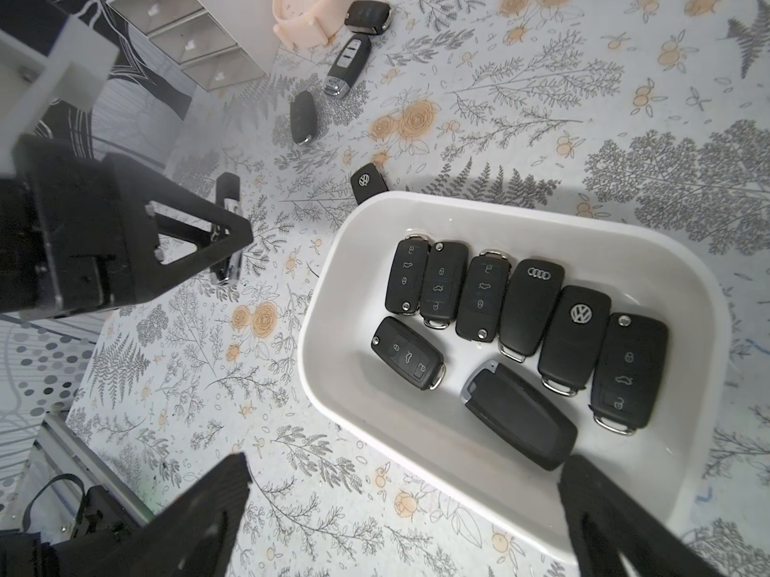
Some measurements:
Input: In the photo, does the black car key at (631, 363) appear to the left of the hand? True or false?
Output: false
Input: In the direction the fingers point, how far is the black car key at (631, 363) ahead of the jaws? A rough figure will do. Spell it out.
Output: ten centimetres
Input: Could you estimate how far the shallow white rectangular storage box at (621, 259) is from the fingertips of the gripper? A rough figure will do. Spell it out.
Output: eighteen centimetres
